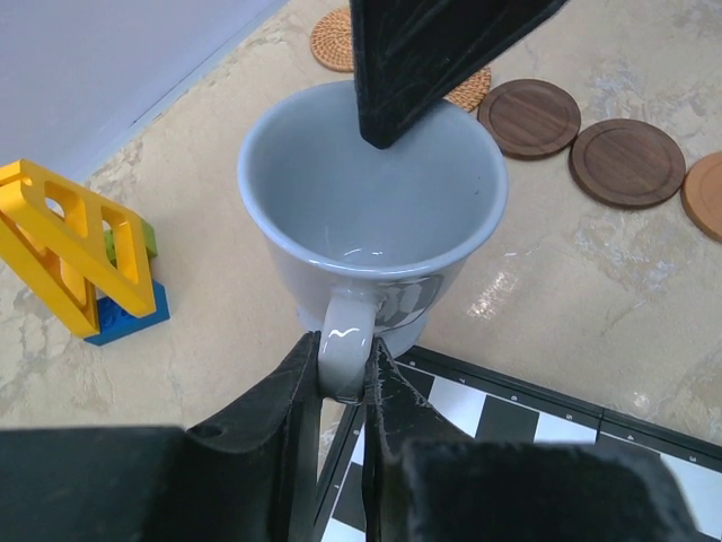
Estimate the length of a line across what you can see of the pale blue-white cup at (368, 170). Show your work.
True size ≈ 8.9 cm
Opposite edges: (333, 83), (427, 313)
Apparent size = √((427 - 333)² + (313 - 83)²) = 248 px
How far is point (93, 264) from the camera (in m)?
0.296
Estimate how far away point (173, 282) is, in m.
0.380
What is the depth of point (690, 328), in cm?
31.4
